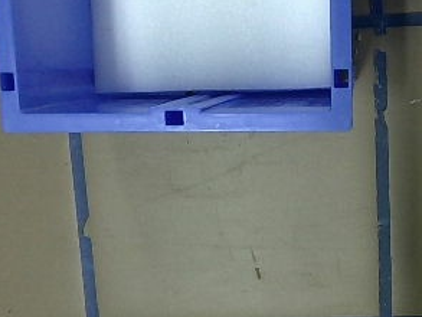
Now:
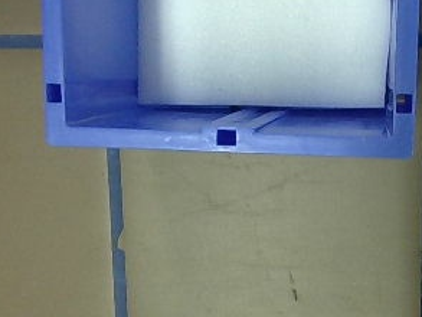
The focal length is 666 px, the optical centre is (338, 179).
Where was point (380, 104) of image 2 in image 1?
[328, 84]
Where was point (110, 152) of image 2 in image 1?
[72, 141]
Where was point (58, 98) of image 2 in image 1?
[11, 87]
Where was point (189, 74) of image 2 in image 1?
[143, 62]
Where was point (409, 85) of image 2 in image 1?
[345, 61]
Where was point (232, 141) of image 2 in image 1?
[180, 121]
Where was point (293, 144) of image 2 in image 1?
[237, 121]
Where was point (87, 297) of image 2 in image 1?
[56, 284]
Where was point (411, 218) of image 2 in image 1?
[365, 194]
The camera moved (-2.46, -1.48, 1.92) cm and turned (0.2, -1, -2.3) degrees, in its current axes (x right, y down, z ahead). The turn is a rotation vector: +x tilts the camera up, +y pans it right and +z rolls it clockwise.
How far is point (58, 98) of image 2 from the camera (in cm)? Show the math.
Same point in image 1: (11, 87)
Lens distortion: small
Without the rotation = (11, 87) rotated by (-0.2, 1, 2.3) degrees = (29, 77)
Disparity in x = 29 − 58 = -29 px
Pixels from centre = 29 − 338 = -309 px
Depth = (focal length × move right − pixels from centre × move ahead) / disparity = (666 × (-2.46) − (-309) × 1.92) / (-29) = (-1638.36 − (-593.28)) / (-29) = -1045.08 / (-29) = 36.0 cm
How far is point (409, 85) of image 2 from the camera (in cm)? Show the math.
Same point in image 1: (345, 61)
Lens distortion: small
Without the rotation = (345, 61) rotated by (-0.2, 1, 2.3) degrees = (361, 64)
Disparity in x = 361 − 409 = -48 px
Pixels from centre = 361 − 338 = 23 px
Depth = (focal length × move right − pixels from centre × move ahead) / disparity = (666 × (-2.46) − 23 × 1.92) / (-48) = (-1638.36 − 44.16) / (-48) = -1682.52 / (-48) = 35.1 cm
